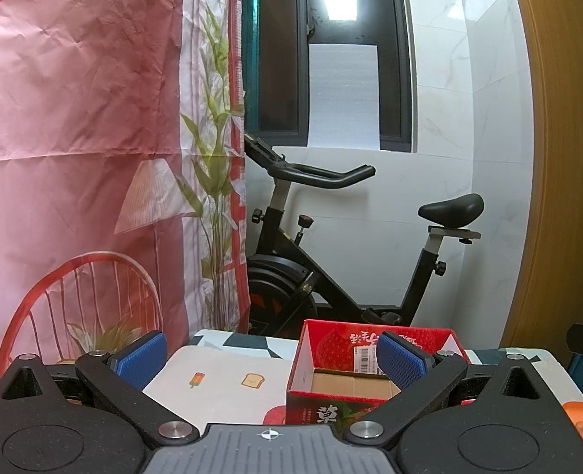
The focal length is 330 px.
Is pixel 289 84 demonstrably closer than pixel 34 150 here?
No

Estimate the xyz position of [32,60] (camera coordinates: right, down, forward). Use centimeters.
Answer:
(-29.4, -21.4, 24.3)

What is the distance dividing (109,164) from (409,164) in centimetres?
116.4

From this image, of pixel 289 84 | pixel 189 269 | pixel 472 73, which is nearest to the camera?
pixel 189 269

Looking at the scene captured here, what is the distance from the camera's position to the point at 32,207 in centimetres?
28.7

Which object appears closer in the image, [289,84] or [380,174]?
[380,174]

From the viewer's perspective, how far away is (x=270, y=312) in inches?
47.46

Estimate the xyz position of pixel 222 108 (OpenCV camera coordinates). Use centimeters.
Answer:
(-18.2, -34.7, 81.1)

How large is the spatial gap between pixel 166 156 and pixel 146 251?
186mm

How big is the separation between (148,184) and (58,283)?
25.4 cm

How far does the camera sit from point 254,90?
152.4cm

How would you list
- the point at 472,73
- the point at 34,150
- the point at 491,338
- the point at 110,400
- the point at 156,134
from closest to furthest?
the point at 110,400 < the point at 34,150 < the point at 156,134 < the point at 491,338 < the point at 472,73

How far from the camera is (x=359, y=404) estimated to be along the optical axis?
0.39m

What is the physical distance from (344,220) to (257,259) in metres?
0.43

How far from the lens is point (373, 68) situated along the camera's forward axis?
134.1 centimetres

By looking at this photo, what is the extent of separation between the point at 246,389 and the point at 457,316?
112.2 centimetres

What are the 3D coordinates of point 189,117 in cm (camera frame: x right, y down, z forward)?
(-21.9, -26.7, 65.7)

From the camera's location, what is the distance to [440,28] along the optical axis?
109.4 cm

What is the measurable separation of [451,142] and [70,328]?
4.619ft

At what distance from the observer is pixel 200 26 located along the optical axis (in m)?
0.64

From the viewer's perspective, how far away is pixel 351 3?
1.28 metres

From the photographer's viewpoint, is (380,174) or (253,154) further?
(380,174)

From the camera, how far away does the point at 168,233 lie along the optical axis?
0.62 m
